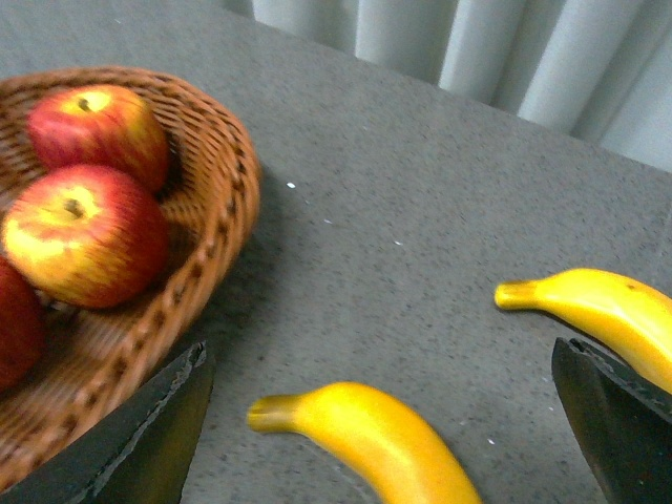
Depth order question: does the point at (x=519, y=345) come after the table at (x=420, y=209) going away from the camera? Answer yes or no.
no
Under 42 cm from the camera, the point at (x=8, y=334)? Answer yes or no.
yes
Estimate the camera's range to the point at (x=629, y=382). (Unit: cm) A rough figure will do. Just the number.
8
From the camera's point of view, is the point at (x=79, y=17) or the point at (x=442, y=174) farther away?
point at (x=79, y=17)
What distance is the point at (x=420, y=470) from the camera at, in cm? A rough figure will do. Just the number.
17
